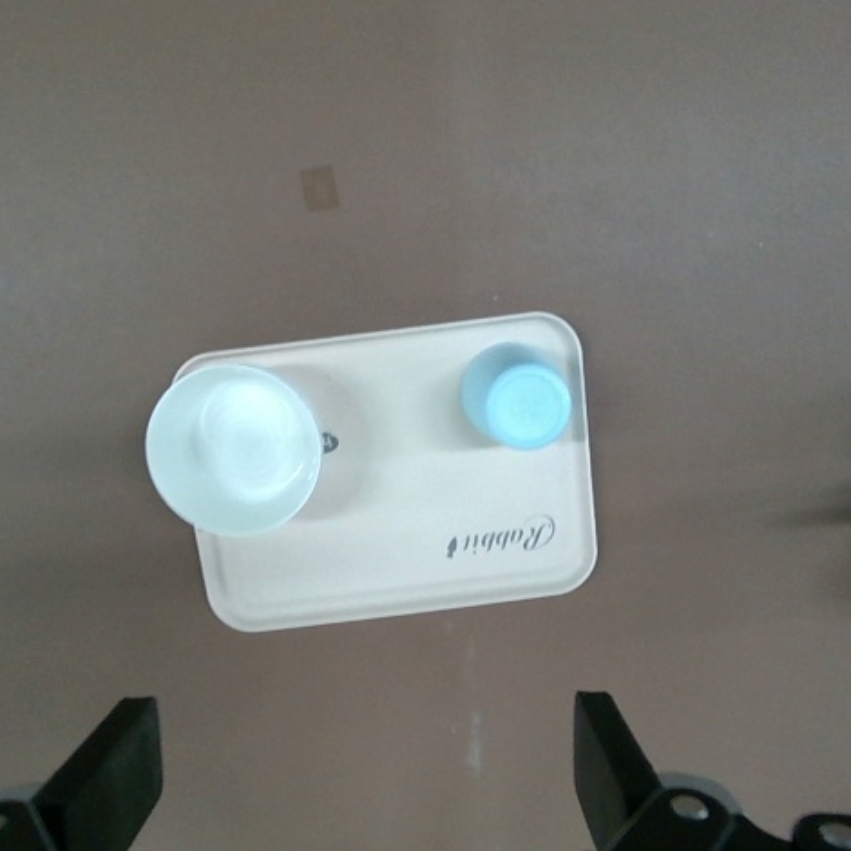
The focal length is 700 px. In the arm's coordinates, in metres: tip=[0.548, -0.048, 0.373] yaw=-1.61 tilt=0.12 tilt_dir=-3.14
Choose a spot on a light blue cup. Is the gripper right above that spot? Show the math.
Light blue cup: at (515, 399)
Spot straight below the gripper: (398, 423)
Gap right in the image ≈ 0.075 m
Gap up in the image ≈ 0.031 m
Image right, in the arm's axes = (cos(yaw), sin(yaw)) = (cos(-1.61), sin(-1.61)) = (-0.039, -0.999)
Image up, in the arm's axes = (-sin(yaw), cos(yaw)) = (0.999, -0.039)
Move = gap right × image right + gap up × image up = 0.075 × (-0.039, -0.999) + 0.031 × (0.999, -0.039) = (0.028, -0.076) m
Target = tip + move = (0.548, -0.048) + (0.028, -0.076) = (0.576, -0.124) m
Length of the move = √(0.028² + (-0.076)²) = 0.081 m
Lined up (within 0.02 m)? 0.081 ≥ 0.02, so no
